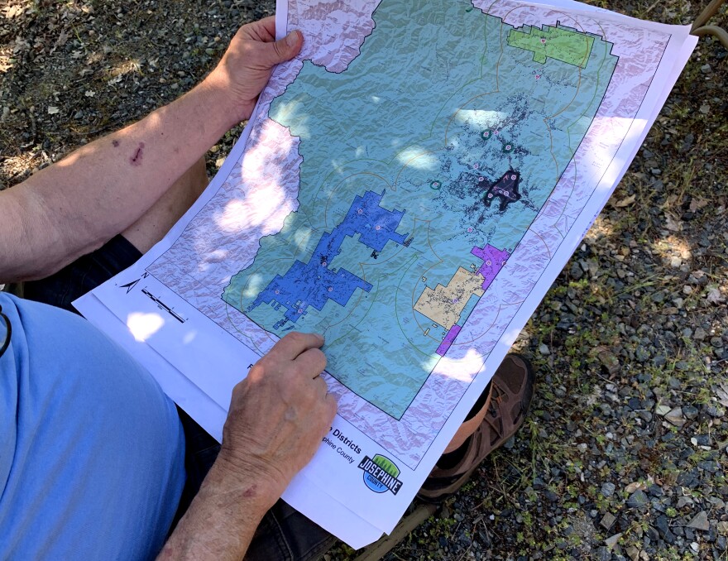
(1) What is the depth value of the brown leather shoe near (488, 430)?
Solution: 100.9 cm
(2) Estimate the camera's range to point (625, 100).
Solution: 68.0 cm
(3) Is it more than 36 cm from the camera to point (255, 261)? Return a boolean.
Solution: True
(4) Going by depth from the camera, is point (711, 252) the nearer one relative to point (326, 215)? Return a boolean.
Solution: False
